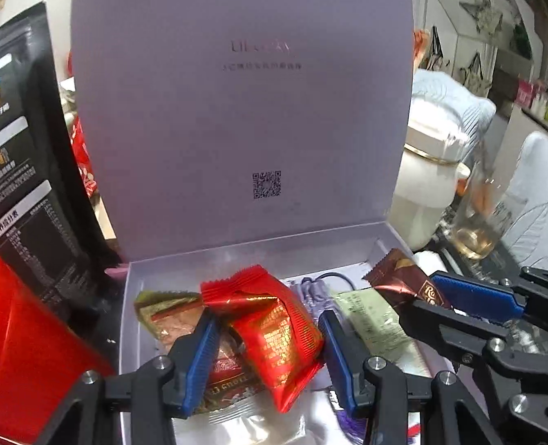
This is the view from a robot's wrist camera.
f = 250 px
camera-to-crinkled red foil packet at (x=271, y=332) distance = 91 millimeters
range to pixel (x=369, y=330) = 167 millimeters
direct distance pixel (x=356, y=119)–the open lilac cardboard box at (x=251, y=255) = 125 millimeters
